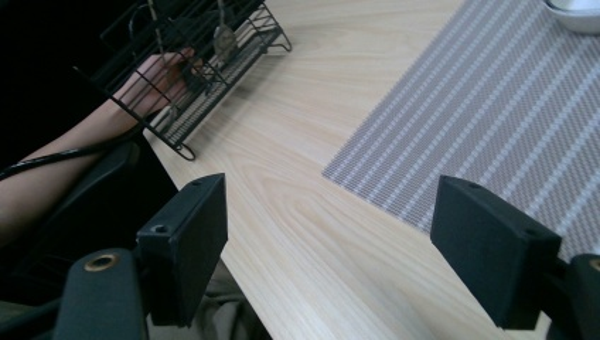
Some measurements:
distance camera to the surface at (205, 125) (mm) = 432
the surface at (463, 97) observed depth (mm) = 200
distance from the surface at (241, 274) to the surface at (205, 125) (mm) = 268
farther one between the surface at (299, 179) and the surface at (381, 230) = surface at (299, 179)
the surface at (299, 179) → the surface at (75, 245) length (mm) = 459
the surface at (241, 274) or the surface at (544, 152) nearer camera = surface at (544, 152)
the surface at (75, 245) depth estimate (mm) = 498
